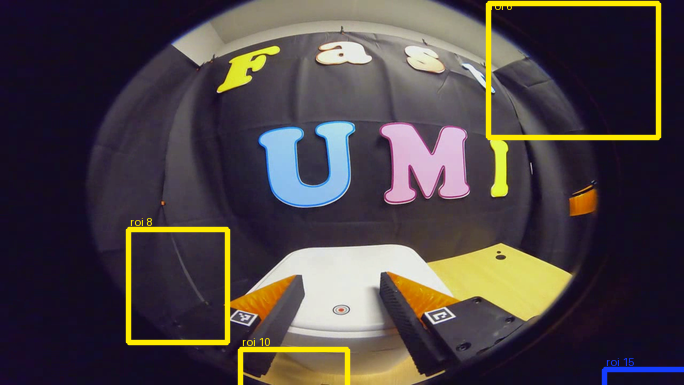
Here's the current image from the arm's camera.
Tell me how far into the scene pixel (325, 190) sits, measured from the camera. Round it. 57 centimetres
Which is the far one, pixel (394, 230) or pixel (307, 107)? pixel (394, 230)
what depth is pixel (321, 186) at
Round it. 56 centimetres
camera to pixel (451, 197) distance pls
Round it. 55 centimetres
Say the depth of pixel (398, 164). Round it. 55 centimetres
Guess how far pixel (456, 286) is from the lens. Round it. 42 centimetres
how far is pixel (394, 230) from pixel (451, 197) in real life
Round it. 27 centimetres
